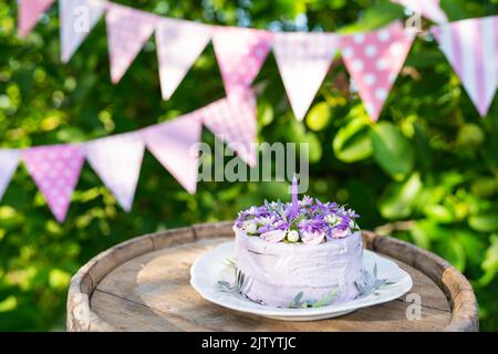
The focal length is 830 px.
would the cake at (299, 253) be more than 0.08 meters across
Yes.
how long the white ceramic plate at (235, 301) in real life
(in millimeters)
That's around 292 millimeters.
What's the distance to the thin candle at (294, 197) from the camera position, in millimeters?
Somewhere near 1095 millimeters.
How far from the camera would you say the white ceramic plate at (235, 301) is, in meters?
Roughly 1.054 meters.
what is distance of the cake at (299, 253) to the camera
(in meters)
Maybe 1.044 meters.
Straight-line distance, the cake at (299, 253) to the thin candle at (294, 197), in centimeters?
Somewhere around 8.6 centimeters.
